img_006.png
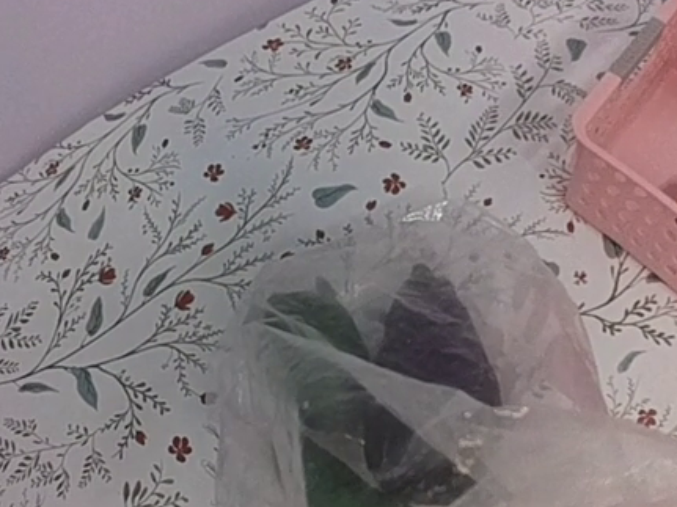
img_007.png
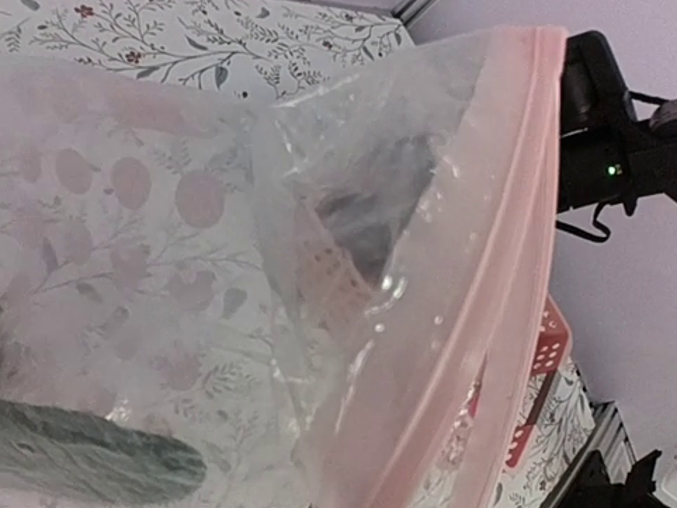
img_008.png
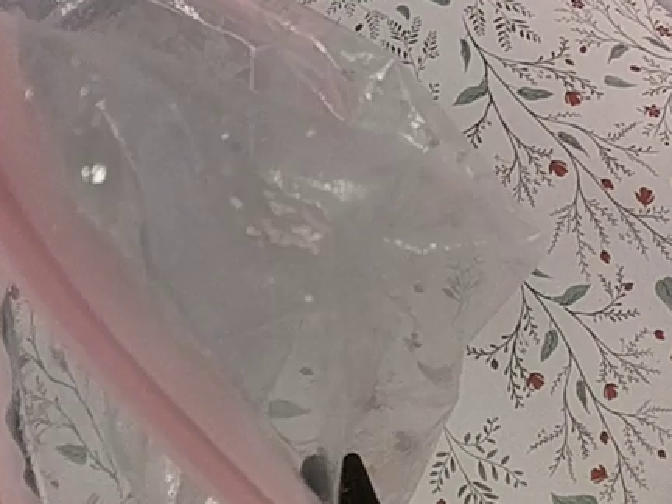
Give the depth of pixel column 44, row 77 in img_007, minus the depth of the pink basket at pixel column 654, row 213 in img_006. 48 mm.
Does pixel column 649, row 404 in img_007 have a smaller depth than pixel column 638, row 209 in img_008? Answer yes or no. No.
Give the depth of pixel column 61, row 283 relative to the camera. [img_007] Approx. 291 mm.
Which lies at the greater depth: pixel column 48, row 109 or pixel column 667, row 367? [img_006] Pixel column 48, row 109.
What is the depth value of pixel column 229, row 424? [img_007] Approx. 327 mm.
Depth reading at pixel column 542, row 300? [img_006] Approx. 322 mm.
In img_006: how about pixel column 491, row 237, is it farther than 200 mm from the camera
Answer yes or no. Yes.
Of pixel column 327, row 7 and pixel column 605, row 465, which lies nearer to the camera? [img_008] Pixel column 605, row 465.
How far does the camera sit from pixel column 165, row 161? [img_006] Approx. 429 mm.
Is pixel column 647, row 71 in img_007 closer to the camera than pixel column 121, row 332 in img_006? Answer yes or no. No.
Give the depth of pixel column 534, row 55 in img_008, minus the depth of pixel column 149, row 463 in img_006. 111 mm.
